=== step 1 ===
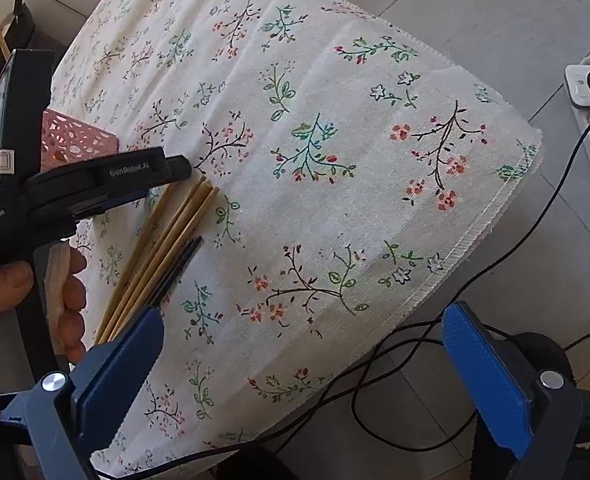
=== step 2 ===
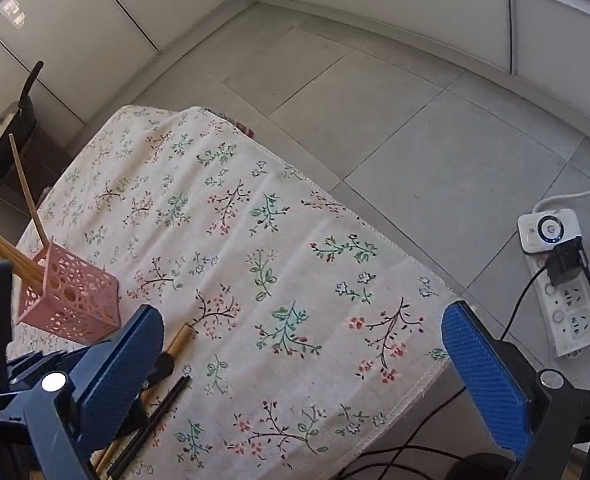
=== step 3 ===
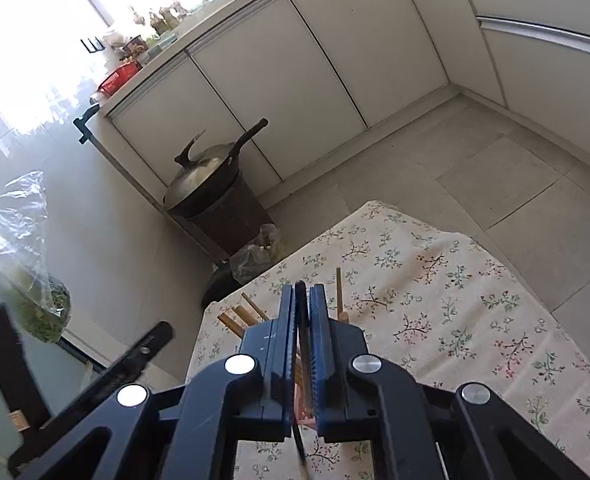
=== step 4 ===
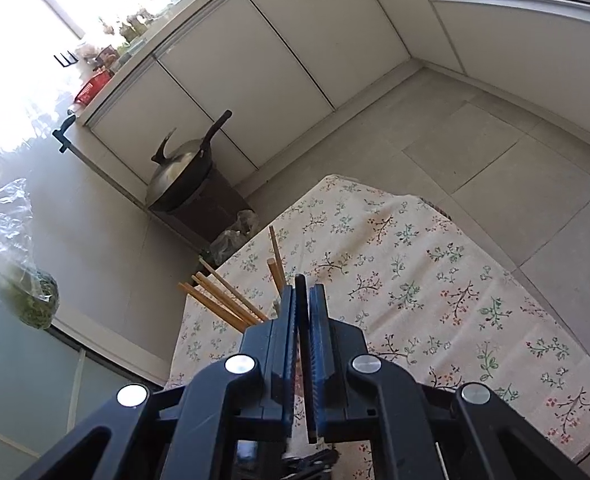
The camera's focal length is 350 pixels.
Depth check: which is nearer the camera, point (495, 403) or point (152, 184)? Of point (495, 403) and point (152, 184), nearest the camera position is point (495, 403).
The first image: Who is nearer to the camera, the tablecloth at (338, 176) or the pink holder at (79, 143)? Looking at the tablecloth at (338, 176) and the pink holder at (79, 143), what sits nearer the lens is the tablecloth.
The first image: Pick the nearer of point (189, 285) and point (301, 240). Between point (189, 285) and point (301, 240), the one more in the foreground is point (301, 240).
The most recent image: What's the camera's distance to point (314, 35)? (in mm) Looking through the camera, point (314, 35) is about 1140 millimetres away.
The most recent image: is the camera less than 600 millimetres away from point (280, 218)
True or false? False
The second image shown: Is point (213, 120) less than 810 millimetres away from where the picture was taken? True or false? True
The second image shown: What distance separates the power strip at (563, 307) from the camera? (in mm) The distance from the camera to the power strip at (563, 307) is 356 millimetres.
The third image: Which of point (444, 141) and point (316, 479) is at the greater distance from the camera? Seen from the camera, of point (444, 141) and point (316, 479) the further one is point (444, 141).
